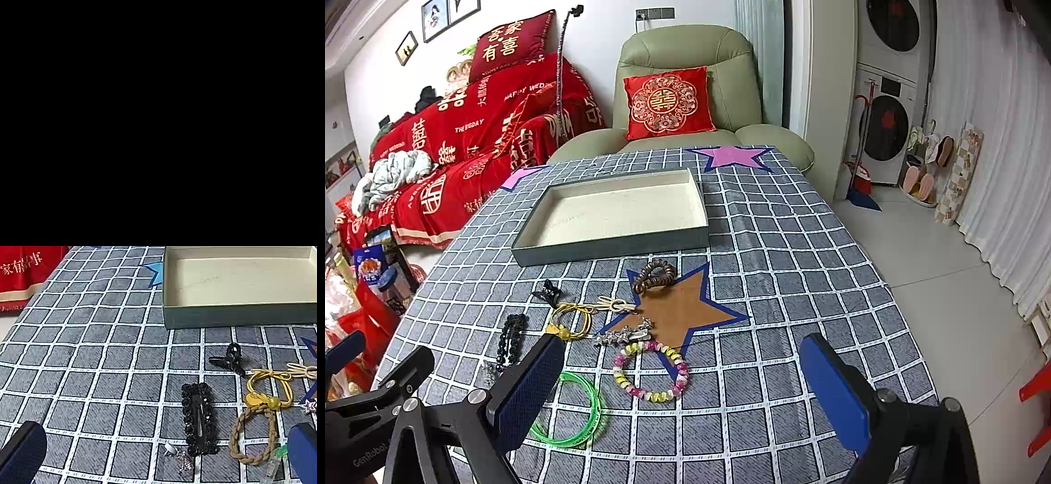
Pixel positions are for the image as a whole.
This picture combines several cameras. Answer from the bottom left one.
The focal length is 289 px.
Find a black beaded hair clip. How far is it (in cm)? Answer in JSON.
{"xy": [200, 413], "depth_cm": 27.1}
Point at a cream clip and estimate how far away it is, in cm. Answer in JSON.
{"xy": [309, 371], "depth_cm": 29.5}
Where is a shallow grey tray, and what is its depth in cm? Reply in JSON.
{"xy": [260, 316], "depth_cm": 35.1}
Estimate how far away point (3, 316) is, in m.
1.44
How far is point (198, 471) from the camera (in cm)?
22.7
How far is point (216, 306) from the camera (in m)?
0.34
